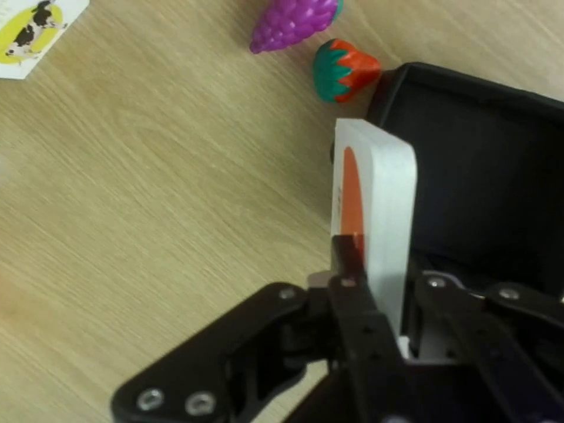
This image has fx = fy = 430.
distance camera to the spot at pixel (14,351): 0.425 metres
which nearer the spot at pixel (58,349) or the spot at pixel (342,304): the spot at pixel (342,304)
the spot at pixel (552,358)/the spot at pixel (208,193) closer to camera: the spot at pixel (552,358)
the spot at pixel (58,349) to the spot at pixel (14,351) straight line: 0.044 metres
